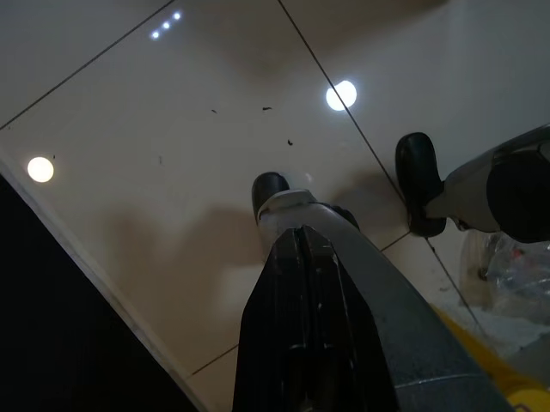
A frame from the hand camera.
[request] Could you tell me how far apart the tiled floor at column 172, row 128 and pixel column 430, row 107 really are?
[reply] 45cm.
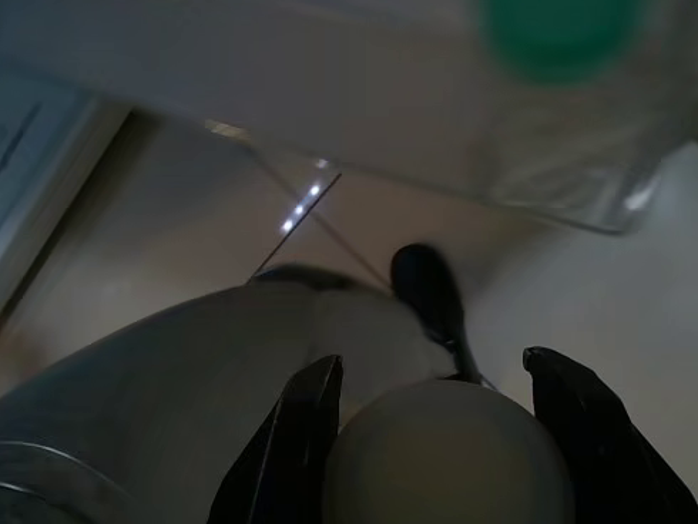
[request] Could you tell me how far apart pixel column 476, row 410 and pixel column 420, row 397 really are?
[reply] 1cm.
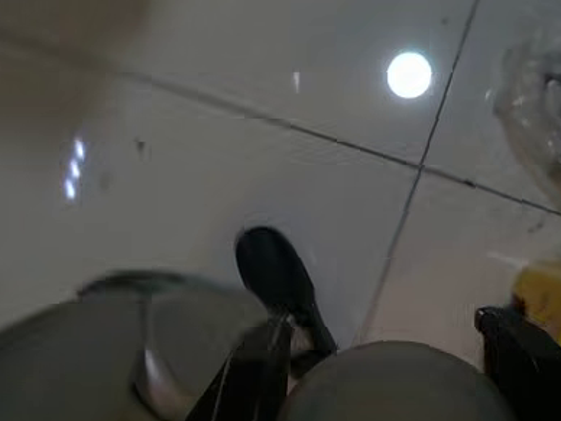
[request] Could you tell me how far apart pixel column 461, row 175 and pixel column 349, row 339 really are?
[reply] 22cm.
